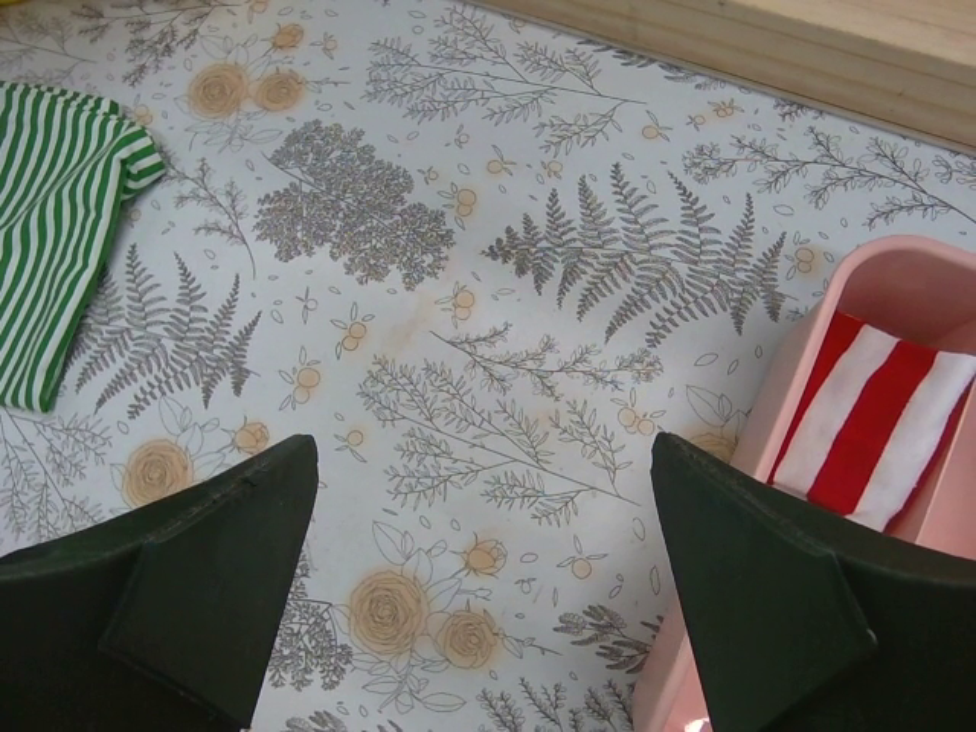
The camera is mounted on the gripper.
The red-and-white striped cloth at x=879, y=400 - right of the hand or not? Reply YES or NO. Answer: YES
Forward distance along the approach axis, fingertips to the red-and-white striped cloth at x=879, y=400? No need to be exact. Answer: 0.06 metres
